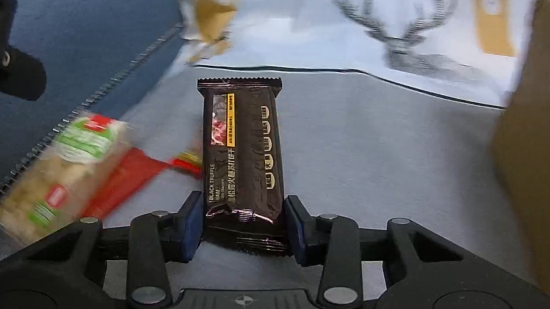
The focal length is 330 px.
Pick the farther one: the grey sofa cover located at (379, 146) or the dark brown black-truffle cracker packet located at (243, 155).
Probably the grey sofa cover.

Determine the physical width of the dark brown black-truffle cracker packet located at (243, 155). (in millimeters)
The dark brown black-truffle cracker packet located at (243, 155): about 35mm.

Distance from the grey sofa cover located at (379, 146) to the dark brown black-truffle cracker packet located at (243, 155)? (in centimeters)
My estimate is 12.3cm.

